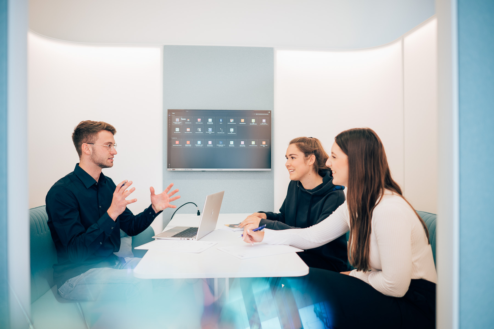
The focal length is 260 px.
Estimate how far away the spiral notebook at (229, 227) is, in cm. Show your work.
Opposite edges: (218, 229), (243, 228)
Real span: about 18.6 cm
Span in the image = sqrt((243 - 218)^2 + (229 - 228)^2) = 25 px
Distance = focal length * real span / span in the image = 260 * 18.6 / 25 = 193.4 cm
